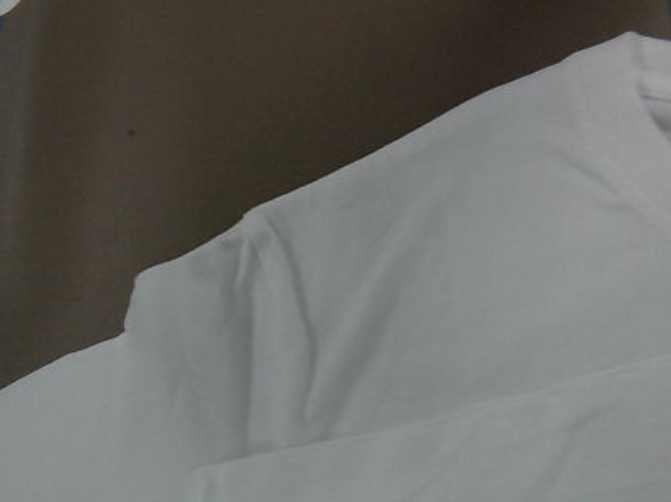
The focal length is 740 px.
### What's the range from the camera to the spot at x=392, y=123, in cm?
35.1 centimetres

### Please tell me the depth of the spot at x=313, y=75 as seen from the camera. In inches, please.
14.9 inches

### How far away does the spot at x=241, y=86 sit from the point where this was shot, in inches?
15.5 inches

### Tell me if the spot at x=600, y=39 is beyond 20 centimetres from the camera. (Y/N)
Y

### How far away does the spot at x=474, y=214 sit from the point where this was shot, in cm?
31.6 centimetres

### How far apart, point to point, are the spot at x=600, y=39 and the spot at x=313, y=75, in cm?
13.6 centimetres

